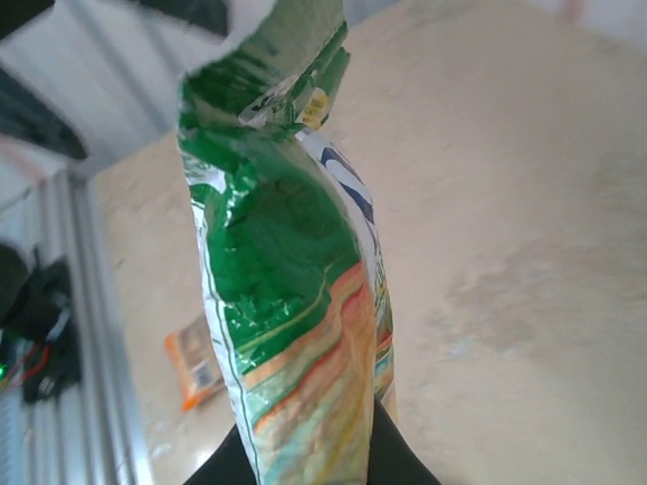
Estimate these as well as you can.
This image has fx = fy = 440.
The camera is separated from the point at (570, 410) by 13.7 inches.
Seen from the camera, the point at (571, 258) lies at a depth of 16.3 inches.
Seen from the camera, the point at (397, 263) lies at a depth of 18.2 inches.
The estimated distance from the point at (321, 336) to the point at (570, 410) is 14.4 inches.
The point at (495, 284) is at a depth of 16.5 inches.
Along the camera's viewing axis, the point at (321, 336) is 2.4 inches out.
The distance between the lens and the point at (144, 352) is 19.2 inches.
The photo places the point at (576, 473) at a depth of 12.8 inches.
